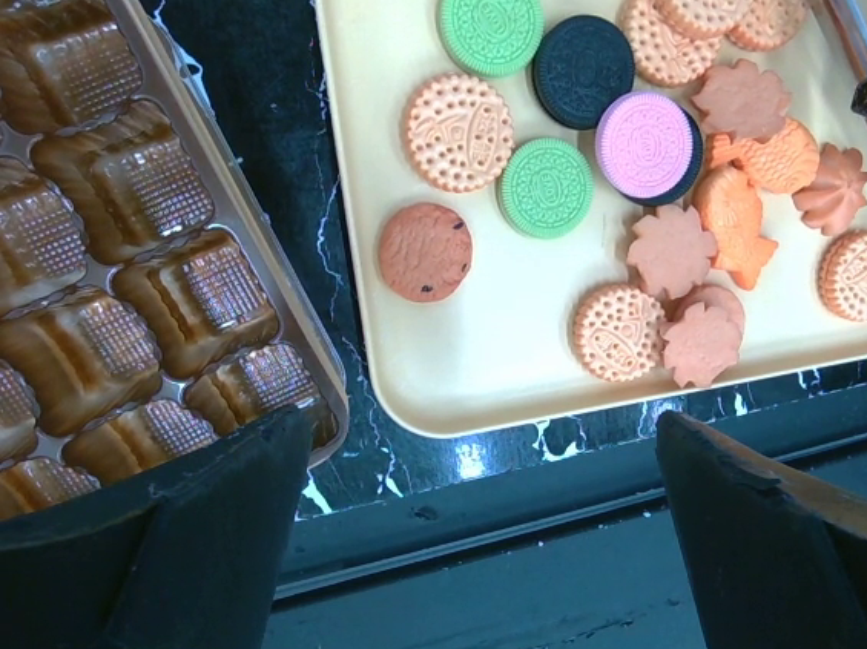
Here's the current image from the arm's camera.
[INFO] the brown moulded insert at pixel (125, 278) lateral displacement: Left 4.8 in
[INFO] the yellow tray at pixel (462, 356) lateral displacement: Left 0.5 in
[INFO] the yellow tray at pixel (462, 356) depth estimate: 11.1 in
